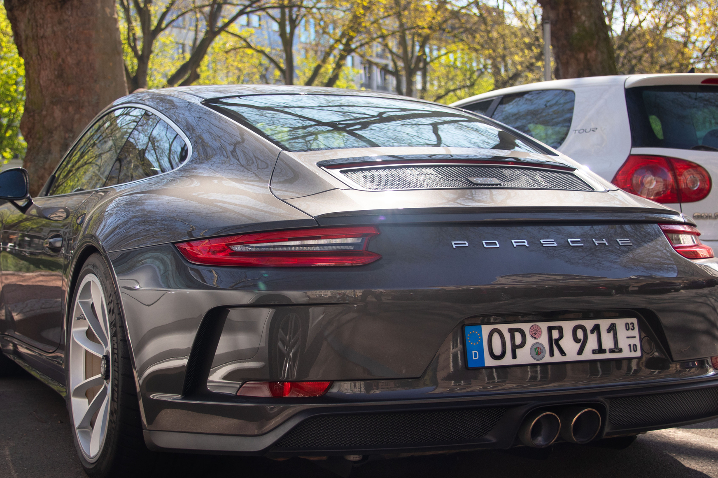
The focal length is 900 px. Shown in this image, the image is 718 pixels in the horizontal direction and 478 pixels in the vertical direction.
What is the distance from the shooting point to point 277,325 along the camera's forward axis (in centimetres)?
232

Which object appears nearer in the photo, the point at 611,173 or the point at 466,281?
the point at 466,281

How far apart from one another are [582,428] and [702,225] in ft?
7.76

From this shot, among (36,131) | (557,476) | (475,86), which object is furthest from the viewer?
(475,86)

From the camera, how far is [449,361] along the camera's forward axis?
2.39m

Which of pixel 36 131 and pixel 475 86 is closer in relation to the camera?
pixel 36 131

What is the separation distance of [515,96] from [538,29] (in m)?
28.5

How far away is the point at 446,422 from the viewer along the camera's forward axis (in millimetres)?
2383

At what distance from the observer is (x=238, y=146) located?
9.68 feet

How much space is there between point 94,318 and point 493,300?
143cm

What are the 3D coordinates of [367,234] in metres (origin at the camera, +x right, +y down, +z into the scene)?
(0.02, -0.01, 2.40)

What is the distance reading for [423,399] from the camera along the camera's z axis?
2354mm

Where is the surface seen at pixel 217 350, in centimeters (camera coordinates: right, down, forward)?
(-38, 30, 240)

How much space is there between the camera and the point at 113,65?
8341 millimetres

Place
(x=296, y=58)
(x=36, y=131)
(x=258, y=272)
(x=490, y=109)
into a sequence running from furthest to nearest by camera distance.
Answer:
1. (x=296, y=58)
2. (x=36, y=131)
3. (x=490, y=109)
4. (x=258, y=272)

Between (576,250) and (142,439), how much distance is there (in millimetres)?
1438

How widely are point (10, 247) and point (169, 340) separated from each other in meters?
2.20

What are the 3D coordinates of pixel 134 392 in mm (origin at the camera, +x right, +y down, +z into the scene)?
(-683, 467, 2709)

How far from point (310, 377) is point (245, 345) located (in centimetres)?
19

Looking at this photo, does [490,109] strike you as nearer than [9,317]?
No

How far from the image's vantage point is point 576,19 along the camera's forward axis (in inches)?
489

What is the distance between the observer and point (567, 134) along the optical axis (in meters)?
5.25

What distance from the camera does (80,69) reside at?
8166 mm
